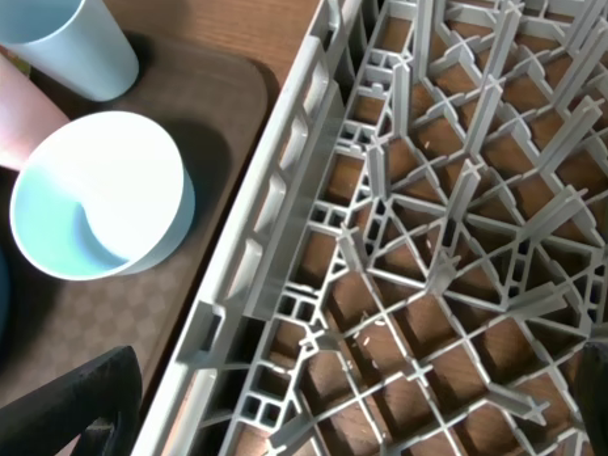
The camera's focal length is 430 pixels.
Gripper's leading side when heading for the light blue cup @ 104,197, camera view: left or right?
left
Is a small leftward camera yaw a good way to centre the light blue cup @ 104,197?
yes
